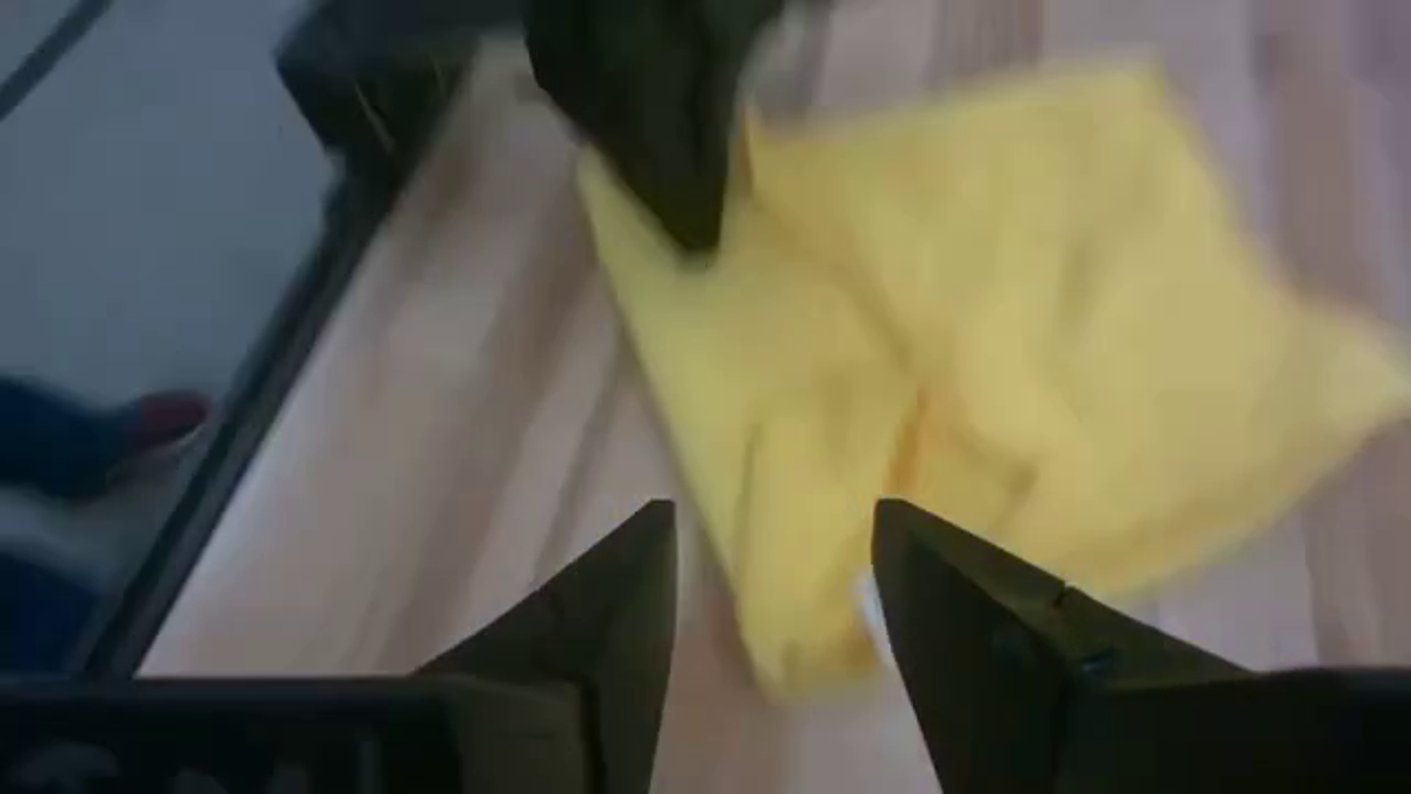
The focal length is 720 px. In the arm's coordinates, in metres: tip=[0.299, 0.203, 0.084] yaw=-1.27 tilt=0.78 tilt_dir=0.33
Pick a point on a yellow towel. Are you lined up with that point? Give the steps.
Yellow towel: at (986, 331)
Spot straight below the gripper: (754, 609)
Offset right in the picture ≈ 0.081 m
Offset up in the picture ≈ 0.091 m
Picture right, in the arm's axes = (cos(yaw), sin(yaw)) = (cos(-1.27), sin(-1.27)) = (0.296, -0.955)
Picture up, in the arm's axes = (-sin(yaw), cos(yaw)) = (0.955, 0.296)
Move = offset right · picture right + offset up · picture up = 0.081 · (0.296, -0.955) + 0.091 · (0.955, 0.296) = (0.111, -0.050) m
Goal = tip + move = (0.299, 0.203) + (0.111, -0.050) = (0.410, 0.153) m
Distance to move = √(0.111² + (-0.050)²) = 0.122 m
Lined up (within 0.02 m)? 0.122 ≥ 0.02, so no
